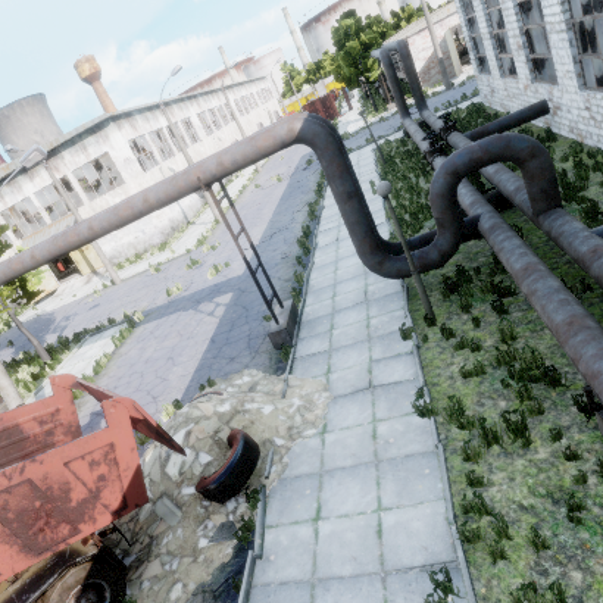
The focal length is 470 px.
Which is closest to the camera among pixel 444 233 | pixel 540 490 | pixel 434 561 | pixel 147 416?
pixel 434 561

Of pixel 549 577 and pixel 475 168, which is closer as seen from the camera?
pixel 549 577

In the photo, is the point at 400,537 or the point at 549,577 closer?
the point at 549,577

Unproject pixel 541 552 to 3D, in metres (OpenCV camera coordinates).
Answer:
(2.80, 2.99, 6.09)

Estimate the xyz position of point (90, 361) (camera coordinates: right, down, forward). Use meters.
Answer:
(-9.09, 2.54, 19.01)

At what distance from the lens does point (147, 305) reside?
74.9 ft

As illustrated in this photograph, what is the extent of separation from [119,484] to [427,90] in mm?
45669

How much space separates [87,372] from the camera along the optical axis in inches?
696

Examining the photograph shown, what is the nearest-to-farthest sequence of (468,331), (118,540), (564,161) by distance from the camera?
1. (118,540)
2. (468,331)
3. (564,161)

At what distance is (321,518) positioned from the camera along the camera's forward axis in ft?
25.0

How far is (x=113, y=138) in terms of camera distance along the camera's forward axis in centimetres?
3236

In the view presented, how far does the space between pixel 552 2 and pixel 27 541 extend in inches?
766

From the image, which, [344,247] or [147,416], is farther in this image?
[344,247]

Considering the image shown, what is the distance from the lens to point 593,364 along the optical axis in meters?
6.70

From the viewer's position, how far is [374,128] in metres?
40.1

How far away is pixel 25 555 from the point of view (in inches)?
239

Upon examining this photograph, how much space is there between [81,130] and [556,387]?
33492 mm

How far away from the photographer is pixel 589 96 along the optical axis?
15.7 meters

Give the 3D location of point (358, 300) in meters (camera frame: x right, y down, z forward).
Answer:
(1.50, -0.02, 13.79)

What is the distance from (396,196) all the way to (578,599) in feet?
55.7

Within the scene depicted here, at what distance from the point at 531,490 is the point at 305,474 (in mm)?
3537

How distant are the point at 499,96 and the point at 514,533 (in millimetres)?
24485

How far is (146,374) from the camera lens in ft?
50.5
